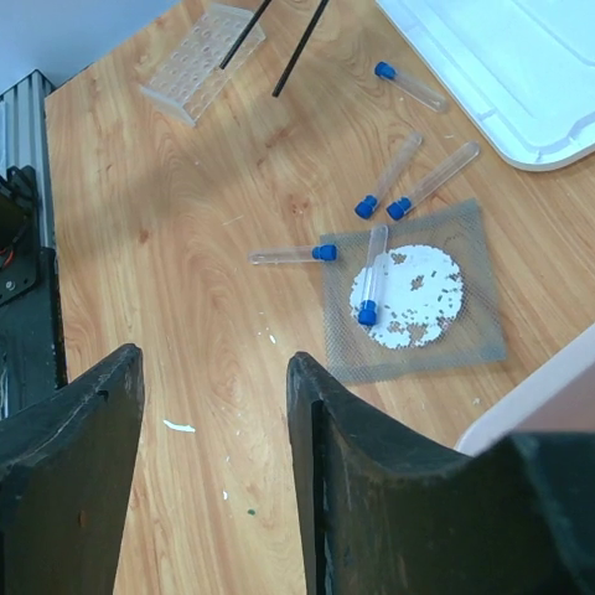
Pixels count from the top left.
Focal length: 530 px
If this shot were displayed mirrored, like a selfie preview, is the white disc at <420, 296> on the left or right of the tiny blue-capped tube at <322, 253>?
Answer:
left
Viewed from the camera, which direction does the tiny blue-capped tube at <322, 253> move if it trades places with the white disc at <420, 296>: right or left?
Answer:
right
